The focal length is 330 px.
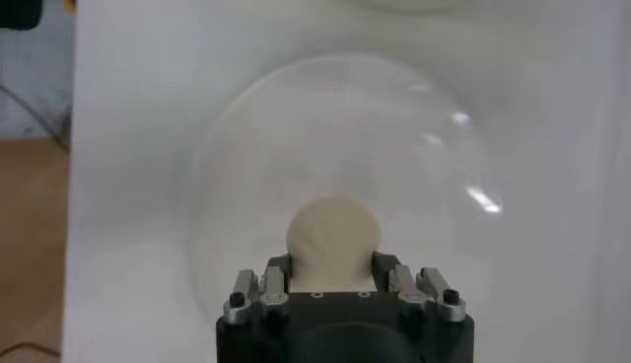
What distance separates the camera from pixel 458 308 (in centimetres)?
14.9

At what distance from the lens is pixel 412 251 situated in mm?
333

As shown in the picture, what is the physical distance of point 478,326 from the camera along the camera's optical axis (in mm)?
363

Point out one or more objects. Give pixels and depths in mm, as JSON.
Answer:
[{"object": "plate", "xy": [414, 158], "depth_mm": 325}]

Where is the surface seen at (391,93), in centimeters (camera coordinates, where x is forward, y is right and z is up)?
(30.0, 6.8, 8.7)

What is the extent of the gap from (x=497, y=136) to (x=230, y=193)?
0.952 feet

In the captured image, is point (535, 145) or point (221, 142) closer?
point (221, 142)

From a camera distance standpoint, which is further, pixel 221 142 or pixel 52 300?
pixel 52 300

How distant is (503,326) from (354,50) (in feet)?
1.145

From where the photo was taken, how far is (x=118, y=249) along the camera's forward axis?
0.269 m

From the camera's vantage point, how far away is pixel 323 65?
27.5cm

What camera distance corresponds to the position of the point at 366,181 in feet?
1.039

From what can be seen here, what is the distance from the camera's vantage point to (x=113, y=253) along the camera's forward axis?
268mm

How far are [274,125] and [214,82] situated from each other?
0.209 ft

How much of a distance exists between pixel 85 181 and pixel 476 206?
0.361 meters

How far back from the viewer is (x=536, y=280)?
0.383 m

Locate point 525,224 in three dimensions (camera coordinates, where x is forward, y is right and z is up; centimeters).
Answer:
(37.2, 23.9, -4.3)

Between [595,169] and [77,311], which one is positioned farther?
[595,169]
